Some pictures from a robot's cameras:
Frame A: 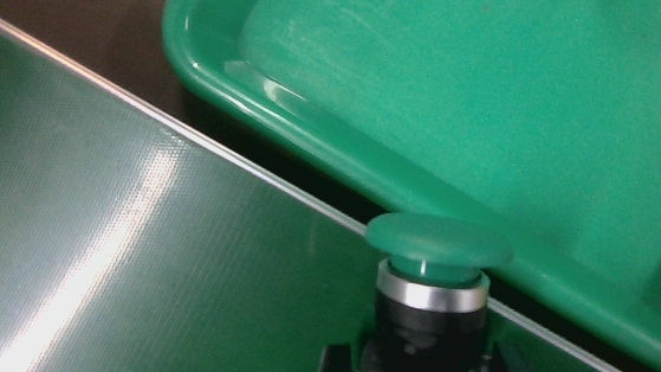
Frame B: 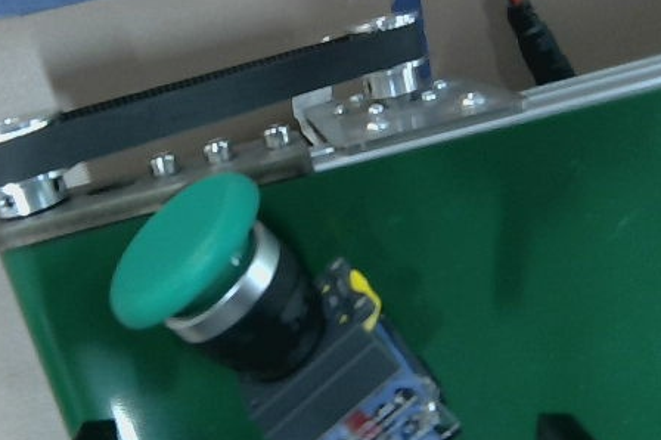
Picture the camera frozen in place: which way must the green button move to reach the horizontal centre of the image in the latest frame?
right

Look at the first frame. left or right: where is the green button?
right

